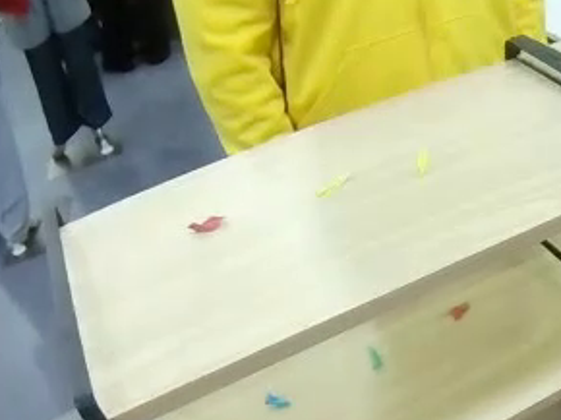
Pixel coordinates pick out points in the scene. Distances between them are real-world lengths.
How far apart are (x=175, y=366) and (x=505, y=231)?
207 millimetres

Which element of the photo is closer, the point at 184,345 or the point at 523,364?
the point at 184,345

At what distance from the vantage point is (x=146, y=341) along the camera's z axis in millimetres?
396

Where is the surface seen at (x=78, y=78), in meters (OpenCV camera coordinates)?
(-0.943, -0.614, 3.144)

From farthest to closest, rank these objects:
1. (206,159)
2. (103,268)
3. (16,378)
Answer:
(206,159) > (16,378) > (103,268)

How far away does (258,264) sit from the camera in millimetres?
427

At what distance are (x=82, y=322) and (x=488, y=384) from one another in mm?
317

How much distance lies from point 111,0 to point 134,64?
0.398 meters

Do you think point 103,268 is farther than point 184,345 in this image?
Yes

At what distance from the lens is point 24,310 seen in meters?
2.440

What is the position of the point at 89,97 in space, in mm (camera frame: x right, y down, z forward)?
(-899, -531, 3201)

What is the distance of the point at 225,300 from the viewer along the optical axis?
408 mm

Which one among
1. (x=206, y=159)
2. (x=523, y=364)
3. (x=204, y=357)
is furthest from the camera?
(x=206, y=159)

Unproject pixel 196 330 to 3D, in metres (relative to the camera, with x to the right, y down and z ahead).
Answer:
(-0.049, 0.067, 0.395)

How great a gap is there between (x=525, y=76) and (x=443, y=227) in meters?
0.207

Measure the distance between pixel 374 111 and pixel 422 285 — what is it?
0.197 meters

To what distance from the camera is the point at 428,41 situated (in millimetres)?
894

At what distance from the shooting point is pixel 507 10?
932mm

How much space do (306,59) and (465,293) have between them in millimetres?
404

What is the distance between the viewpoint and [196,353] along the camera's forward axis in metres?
0.381

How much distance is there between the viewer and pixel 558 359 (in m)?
0.532

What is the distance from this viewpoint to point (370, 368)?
0.574 m

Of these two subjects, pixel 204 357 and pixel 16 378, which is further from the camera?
pixel 16 378
